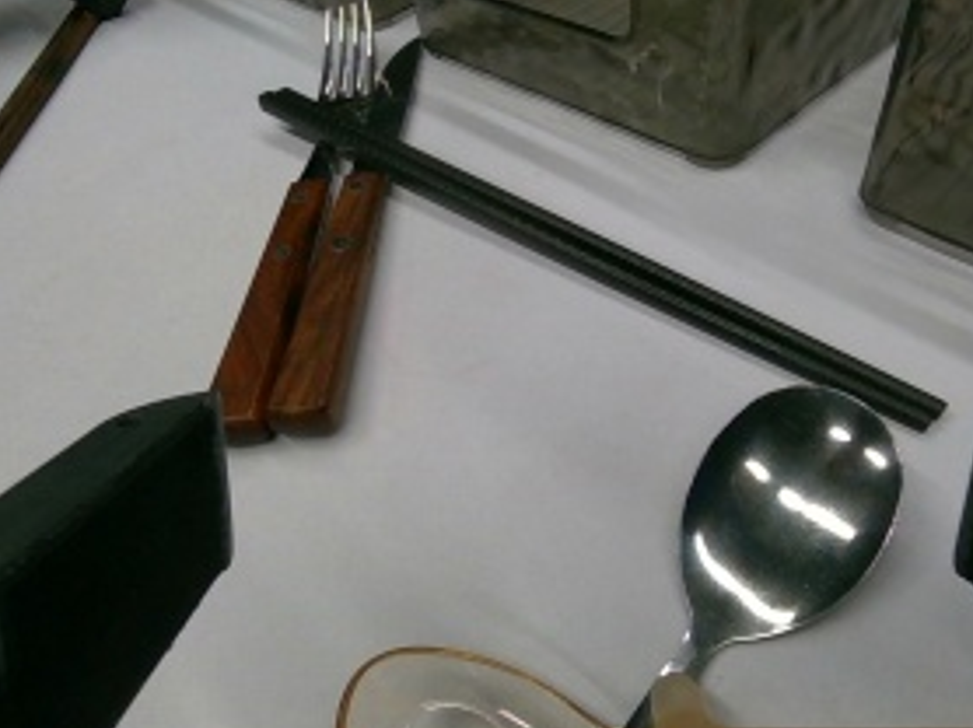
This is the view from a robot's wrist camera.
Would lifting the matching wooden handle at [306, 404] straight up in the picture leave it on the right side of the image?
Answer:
no
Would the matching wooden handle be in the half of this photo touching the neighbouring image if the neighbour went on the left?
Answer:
yes
